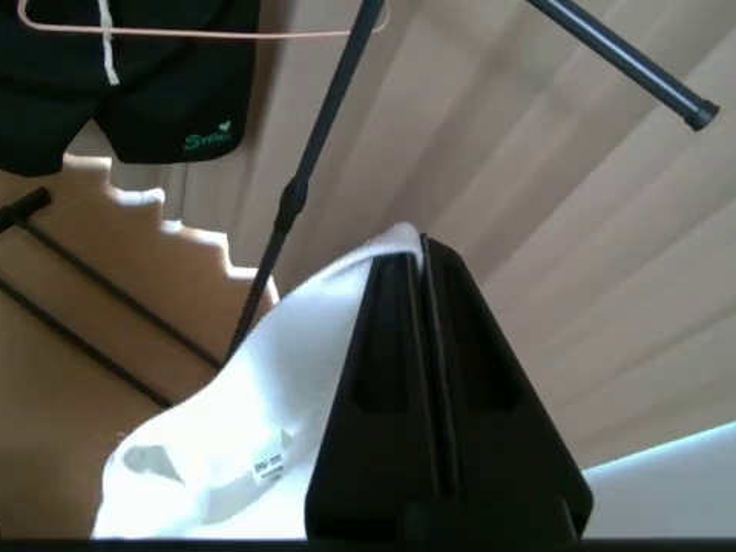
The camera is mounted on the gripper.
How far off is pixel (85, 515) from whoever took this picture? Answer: 1078 mm
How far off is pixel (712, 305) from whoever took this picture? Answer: 910 mm
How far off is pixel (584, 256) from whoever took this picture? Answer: 974 mm
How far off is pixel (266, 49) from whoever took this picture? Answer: 1006 mm
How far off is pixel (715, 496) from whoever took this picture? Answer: 987 mm
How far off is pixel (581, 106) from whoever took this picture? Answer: 806 mm
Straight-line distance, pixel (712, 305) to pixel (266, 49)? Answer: 1001 mm
